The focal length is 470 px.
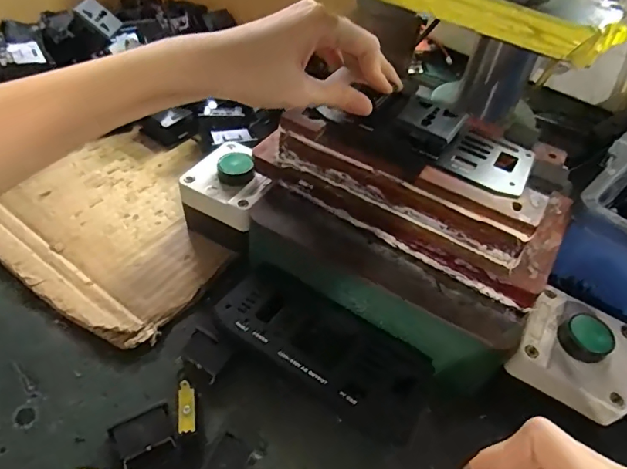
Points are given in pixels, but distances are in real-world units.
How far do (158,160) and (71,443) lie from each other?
257 mm

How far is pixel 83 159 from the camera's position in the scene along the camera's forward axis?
0.44 metres

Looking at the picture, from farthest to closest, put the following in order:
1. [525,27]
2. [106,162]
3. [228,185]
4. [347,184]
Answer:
[106,162], [228,185], [347,184], [525,27]

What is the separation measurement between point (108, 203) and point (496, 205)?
1.016 feet

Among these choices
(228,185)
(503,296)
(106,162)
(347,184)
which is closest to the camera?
(503,296)

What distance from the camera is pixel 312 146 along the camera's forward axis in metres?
0.32

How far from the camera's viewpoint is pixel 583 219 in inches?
12.78

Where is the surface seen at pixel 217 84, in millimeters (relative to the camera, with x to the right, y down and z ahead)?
(-57, -90, 284)

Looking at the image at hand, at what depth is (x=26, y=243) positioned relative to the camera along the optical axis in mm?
368

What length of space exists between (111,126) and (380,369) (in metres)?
0.22

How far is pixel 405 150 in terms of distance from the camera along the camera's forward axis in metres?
0.31

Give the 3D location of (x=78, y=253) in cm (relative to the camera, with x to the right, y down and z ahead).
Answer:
(-18.4, 1.5, 37.2)

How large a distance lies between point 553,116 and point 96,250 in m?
0.51

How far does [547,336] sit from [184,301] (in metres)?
0.25

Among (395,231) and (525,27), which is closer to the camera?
(525,27)

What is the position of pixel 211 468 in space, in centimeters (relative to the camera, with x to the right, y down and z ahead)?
(-5.8, 13.4, 27.2)

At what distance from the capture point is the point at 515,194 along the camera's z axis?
291 mm

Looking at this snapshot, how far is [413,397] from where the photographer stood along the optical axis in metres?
0.31

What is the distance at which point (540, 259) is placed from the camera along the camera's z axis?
30.2 cm

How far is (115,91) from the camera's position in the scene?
0.26 metres

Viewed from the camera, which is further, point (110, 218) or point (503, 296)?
point (110, 218)

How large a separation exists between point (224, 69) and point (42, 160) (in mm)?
116
